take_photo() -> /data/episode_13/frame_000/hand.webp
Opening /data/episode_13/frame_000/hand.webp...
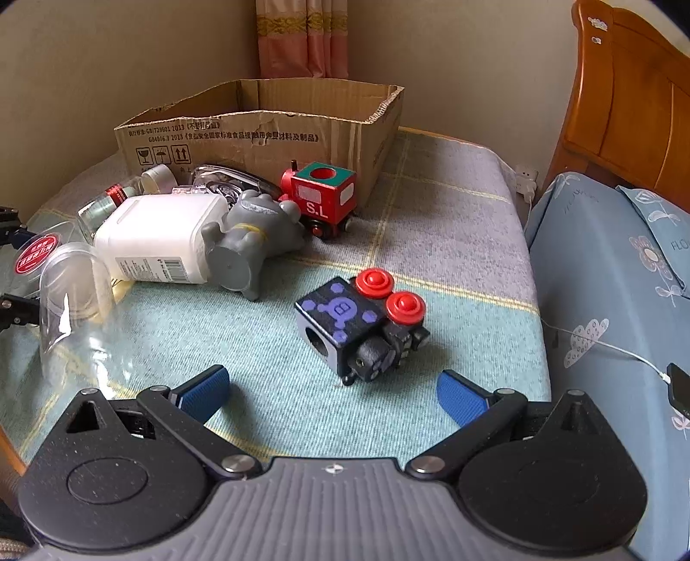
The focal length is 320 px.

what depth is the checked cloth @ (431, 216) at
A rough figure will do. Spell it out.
two hundred fifty-six millimetres
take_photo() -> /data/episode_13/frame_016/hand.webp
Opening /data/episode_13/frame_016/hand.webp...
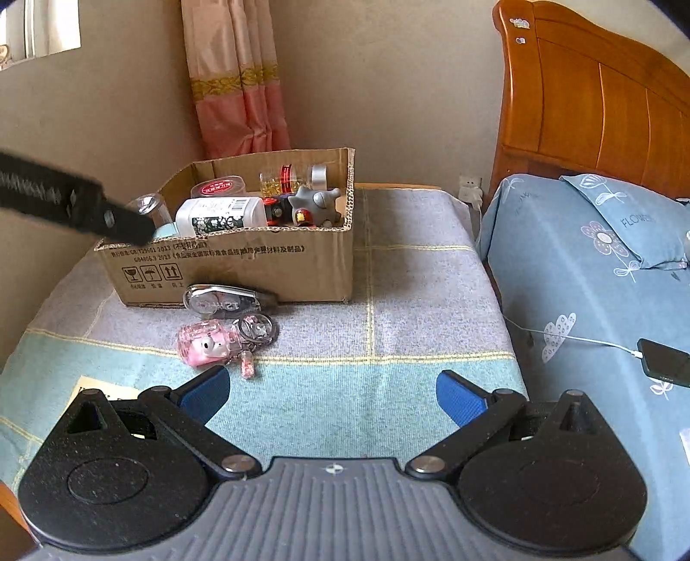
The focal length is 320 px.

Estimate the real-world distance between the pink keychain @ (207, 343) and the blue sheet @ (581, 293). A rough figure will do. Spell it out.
five hundred ninety-two millimetres
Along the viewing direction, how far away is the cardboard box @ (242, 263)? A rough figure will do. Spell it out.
two hundred fifty-nine millimetres
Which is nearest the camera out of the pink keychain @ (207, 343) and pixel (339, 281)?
the pink keychain @ (207, 343)
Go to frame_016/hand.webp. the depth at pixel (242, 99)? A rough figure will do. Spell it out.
six hundred seventy-nine millimetres
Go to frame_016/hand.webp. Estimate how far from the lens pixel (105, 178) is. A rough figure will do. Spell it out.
four hundred seventy-eight millimetres
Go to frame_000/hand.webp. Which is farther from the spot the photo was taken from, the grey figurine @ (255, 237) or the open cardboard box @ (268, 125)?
the open cardboard box
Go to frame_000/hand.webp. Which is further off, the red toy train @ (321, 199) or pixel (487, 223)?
pixel (487, 223)
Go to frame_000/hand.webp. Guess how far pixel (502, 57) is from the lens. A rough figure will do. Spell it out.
six hundred ninety-five millimetres
